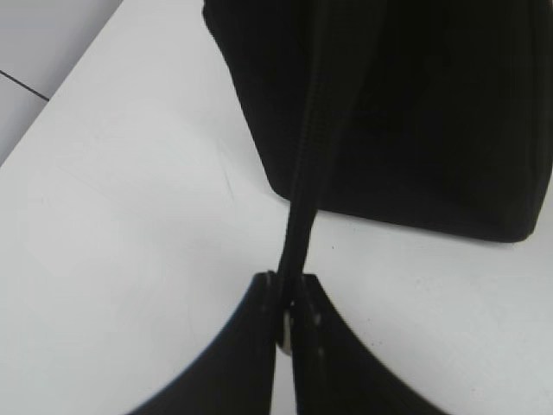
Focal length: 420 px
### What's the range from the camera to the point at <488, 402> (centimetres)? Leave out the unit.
20.5

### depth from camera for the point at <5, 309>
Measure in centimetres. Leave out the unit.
33.5

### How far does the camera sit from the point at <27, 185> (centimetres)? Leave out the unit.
36.8

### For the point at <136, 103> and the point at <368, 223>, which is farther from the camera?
point at <136, 103>

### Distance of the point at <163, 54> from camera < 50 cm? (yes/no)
yes

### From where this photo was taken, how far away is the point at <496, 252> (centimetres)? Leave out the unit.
22.3

